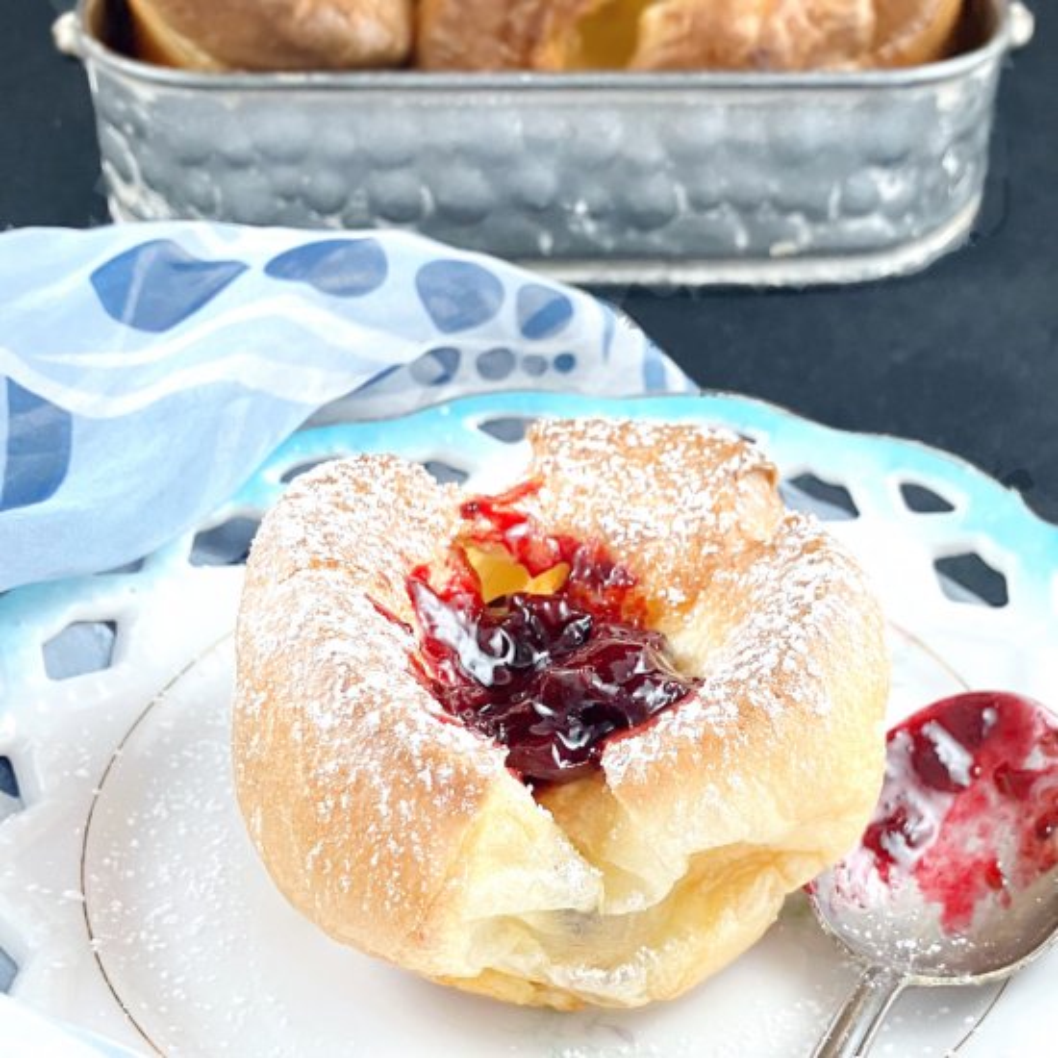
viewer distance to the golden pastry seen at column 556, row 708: 39.6 cm
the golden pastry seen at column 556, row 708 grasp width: 9.0 cm
